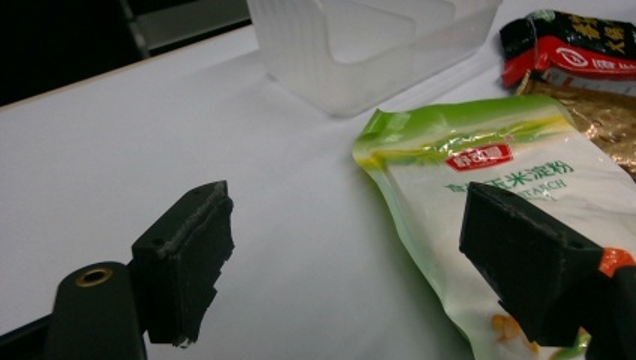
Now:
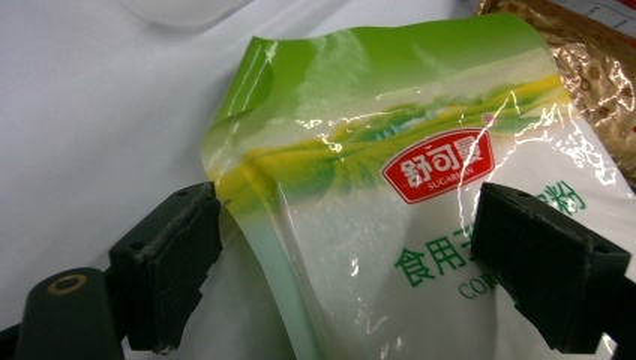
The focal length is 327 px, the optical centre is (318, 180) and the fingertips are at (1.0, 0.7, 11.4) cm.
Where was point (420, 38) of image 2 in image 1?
[472, 107]
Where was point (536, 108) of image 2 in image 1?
[544, 131]
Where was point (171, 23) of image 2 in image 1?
[341, 112]
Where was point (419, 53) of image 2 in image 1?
[470, 112]
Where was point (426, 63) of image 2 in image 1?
[474, 116]
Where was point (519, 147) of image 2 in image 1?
[529, 149]
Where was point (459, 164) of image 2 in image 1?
[487, 159]
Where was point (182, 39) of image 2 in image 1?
[345, 119]
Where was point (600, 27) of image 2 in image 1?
[609, 94]
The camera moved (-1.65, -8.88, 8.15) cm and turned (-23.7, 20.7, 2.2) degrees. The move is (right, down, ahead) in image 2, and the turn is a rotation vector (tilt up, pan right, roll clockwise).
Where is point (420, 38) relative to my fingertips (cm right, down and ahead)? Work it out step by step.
Same point in image 1: (472, 107)
Lens distortion: small
Without the rotation = (472, 107) rotated by (23.7, -20.7, -2.2) degrees = (353, -48)
Disparity in y = -48 - 38 = -86 px
Pixels from centre = -48 - 180 = -228 px
Depth = (focal length * move down - pixels from centre * move ahead) / disparity = (327 * (-8.88) - (-228) * 8.15) / (-86) = (-2903.76 - (-1858.2)) / (-86) = -1045.56 / (-86) = 12.2 cm
Right of the camera = (x - centre x) * depth / focal length = (420 - 318) * 12.2 / 327 = 3.8 cm
Down from the camera = (y - centre y) * depth / focal length = (38 - 180) * 12.2 / 327 = -5.3 cm
From the fingertips = (right, down, depth) - fingertips = (3.8, -5.3, 12.2) - (1.0, 0.7, 11.4) = (2.8, -6.0, 0.8) cm
Would the fingertips close on that exact spot? no
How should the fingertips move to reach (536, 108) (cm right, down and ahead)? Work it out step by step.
Same point in image 1: (544, 131)
Lens distortion: small
Without the rotation = (544, 131) rotated by (23.7, -20.7, -2.2) degrees = (414, -11)
Disparity in x = 414 - 536 = -122 px
Pixels from centre = 414 - 318 = 96 px
Depth = (focal length * move right - pixels from centre * move ahead) / disparity = (327 * (-1.65) - 96 * 8.15) / (-122) = (-539.55 - 782.4) / (-122) = -1321.95 / (-122) = 10.8 cm
Right of the camera = (x - centre x) * depth / focal length = (536 - 318) * 10.8 / 327 = 7.2 cm
Down from the camera = (y - centre y) * depth / focal length = (108 - 180) * 10.8 / 327 = -2.4 cm
From the fingertips = (right, down, depth) - fingertips = (7.2, -2.4, 10.8) - (1.0, 0.7, 11.4) = (6.2, -3.1, -0.6) cm
Would the fingertips close on that exact spot? no
